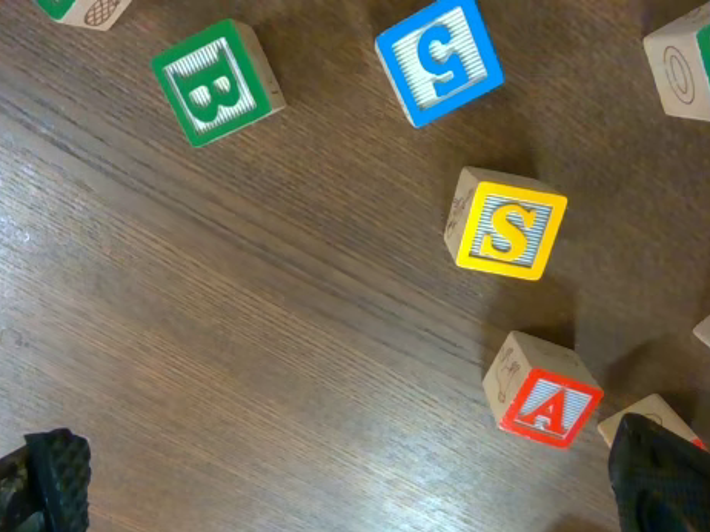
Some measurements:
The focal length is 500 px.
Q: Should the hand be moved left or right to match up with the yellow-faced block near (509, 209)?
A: Right
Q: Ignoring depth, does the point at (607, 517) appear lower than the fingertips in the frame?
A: Yes
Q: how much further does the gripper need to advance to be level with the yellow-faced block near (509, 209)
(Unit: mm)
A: Approximately 85 mm
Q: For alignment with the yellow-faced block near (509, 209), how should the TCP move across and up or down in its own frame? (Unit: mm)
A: Right 58 mm, up 21 mm
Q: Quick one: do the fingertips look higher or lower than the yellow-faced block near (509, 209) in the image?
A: Lower
